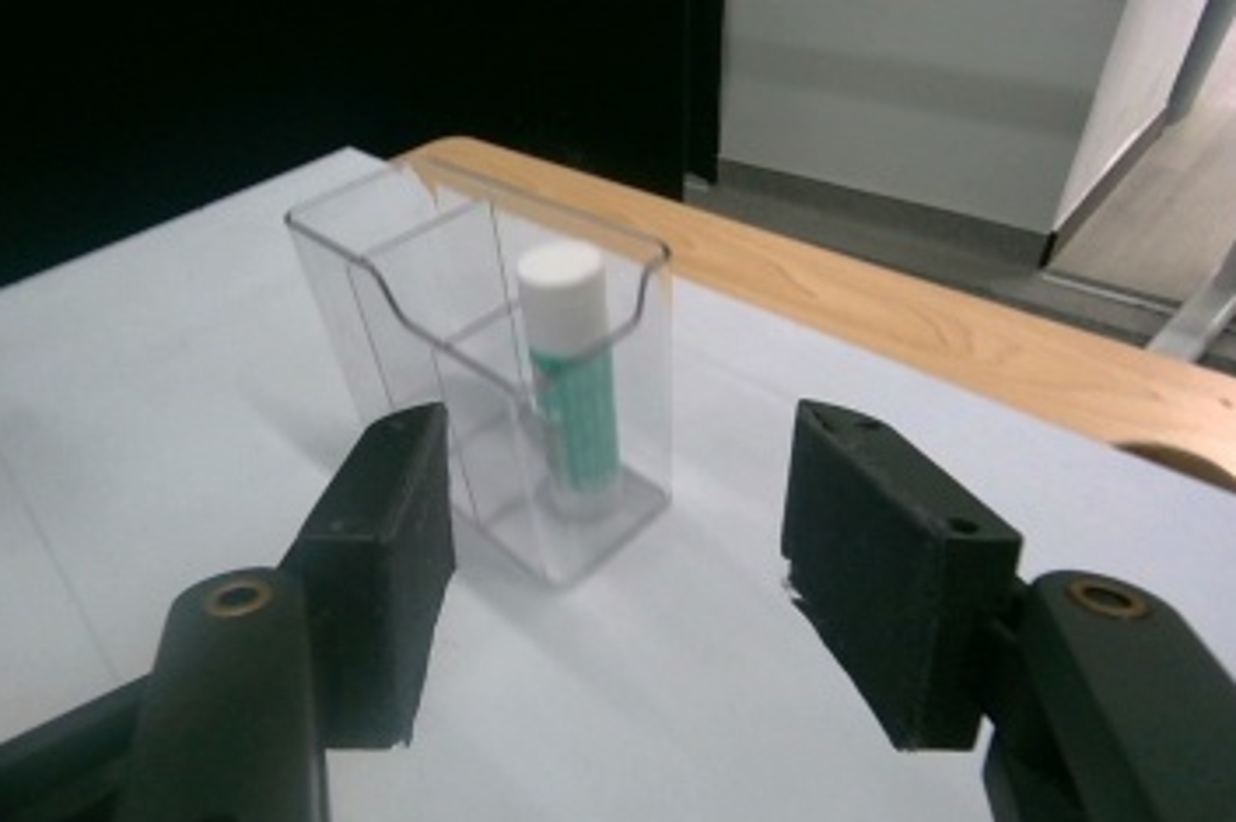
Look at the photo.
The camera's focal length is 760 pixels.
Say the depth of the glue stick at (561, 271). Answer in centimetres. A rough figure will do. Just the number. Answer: 22
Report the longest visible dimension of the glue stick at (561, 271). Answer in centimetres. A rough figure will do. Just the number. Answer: 8
